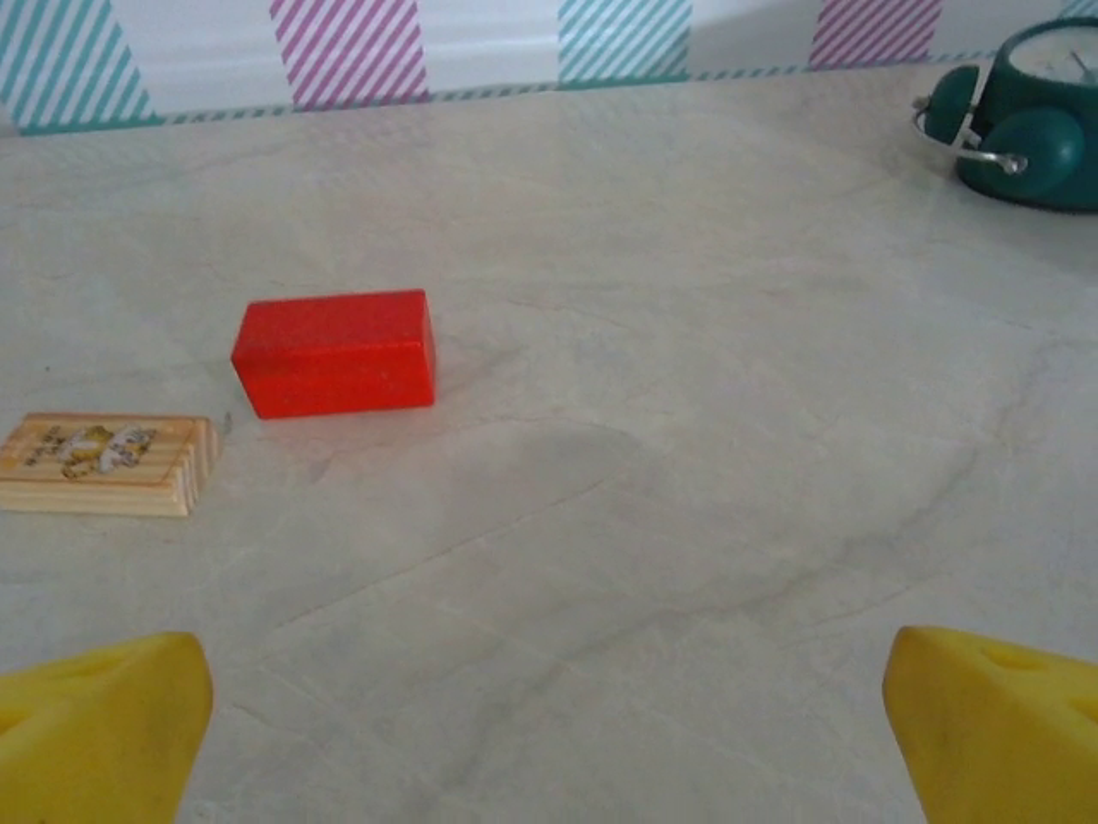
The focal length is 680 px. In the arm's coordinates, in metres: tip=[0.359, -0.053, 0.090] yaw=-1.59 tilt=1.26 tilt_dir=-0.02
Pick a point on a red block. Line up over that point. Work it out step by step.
Red block: at (335, 352)
Where the gripper would land: below the picture
Offset right in the picture ≈ -0.063 m
Offset up in the picture ≈ 0.122 m
Picture right, in the arm's axes = (cos(yaw), sin(yaw)) = (cos(-1.59), sin(-1.59)) = (-0.019, -1.000)
Picture up, in the arm's axes = (-sin(yaw), cos(yaw)) = (1.000, -0.019)
Move = offset right · picture right + offset up · picture up = -0.063 · (-0.019, -1.000) + 0.122 · (1.000, -0.019) = (0.123, 0.061) m
New position = tip + move = (0.359, -0.053) + (0.123, 0.061) = (0.482, 0.008) m
Distance to move = √(0.123² + 0.061²) = 0.137 m
Lined up before the move (within 0.02 m)? 0.137 ≥ 0.02, so no
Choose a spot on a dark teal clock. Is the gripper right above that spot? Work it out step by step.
Dark teal clock: at (1030, 121)
Where the gripper would land: below the picture
Offset right in the picture ≈ 0.206 m
Offset up in the picture ≈ 0.243 m
Picture right, in the arm's axes = (cos(yaw), sin(yaw)) = (cos(-1.59), sin(-1.59)) = (-0.019, -1.000)
Picture up, in the arm's axes = (-sin(yaw), cos(yaw)) = (1.000, -0.019)
Move = offset right · picture right + offset up · picture up = 0.206 · (-0.019, -1.000) + 0.243 · (1.000, -0.019) = (0.239, -0.211) m
New position = tip + move = (0.359, -0.053) + (0.239, -0.211) = (0.598, -0.264) m
Distance to move = √(0.239² + (-0.211)²) = 0.319 m
Lined up (within 0.02 m)? 0.319 ≥ 0.02, so no
